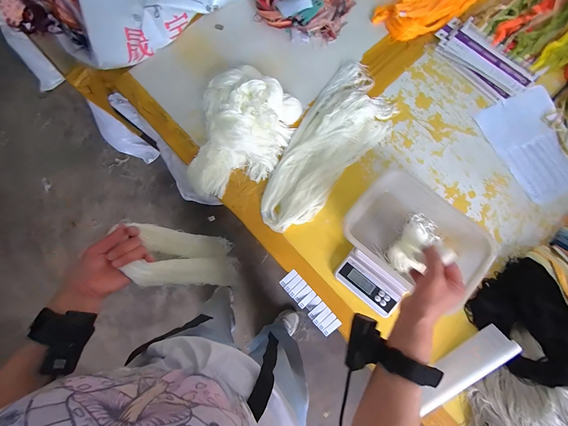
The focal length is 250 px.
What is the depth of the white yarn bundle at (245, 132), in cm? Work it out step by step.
Opposite edges: (265, 75), (204, 196)
Physical size ≈ 34.5 cm
Apparent size = √((265 - 204)² + (196 - 75)²) = 136 px
Distance from the camera = focal length · physical size / apparent size = 250 · 34.5 / 136 = 63.4 cm
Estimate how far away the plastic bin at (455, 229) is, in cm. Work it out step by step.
Opposite edges: (362, 194), (479, 284)
Physical size ≈ 32.6 cm
Apparent size = √((479 - 362)² + (284 - 194)²) = 148 px
Distance from the camera = focal length · physical size / apparent size = 250 · 32.6 / 148 = 55.1 cm
